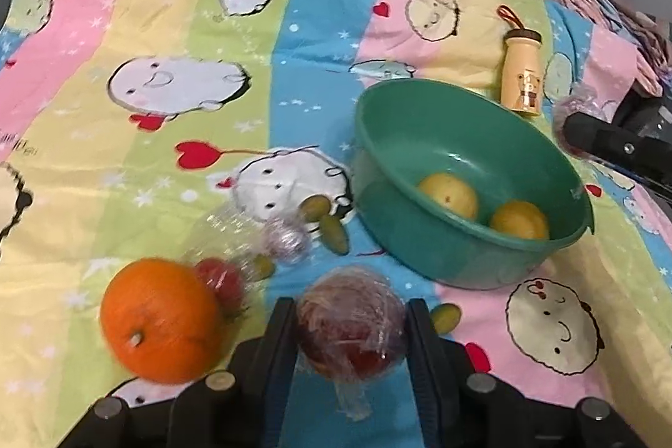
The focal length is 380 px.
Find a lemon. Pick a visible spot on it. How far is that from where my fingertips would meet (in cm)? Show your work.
Where the fingertips would meet: pixel (356, 312), depth ≈ 13.1 cm
Lemon: pixel (447, 189), depth ≈ 27.0 cm
Forward = object depth - fingertip depth = 27.0 - 13.1 = 13.9 cm
Right of the fingertips ≈ 6.5 cm
Down from the fingertips ≈ -5.2 cm
Total distance = sqrt(forward^2 + right^2 + down^2) = sqrt(13.9^2 + 6.5^2 + (-5.2)^2) = 16.2 cm
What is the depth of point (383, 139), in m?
0.348
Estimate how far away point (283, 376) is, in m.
0.089
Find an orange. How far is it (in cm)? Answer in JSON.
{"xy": [159, 316], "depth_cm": 15.0}
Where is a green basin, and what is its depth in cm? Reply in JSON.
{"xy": [416, 130], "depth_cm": 36.7}
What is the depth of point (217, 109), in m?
0.361
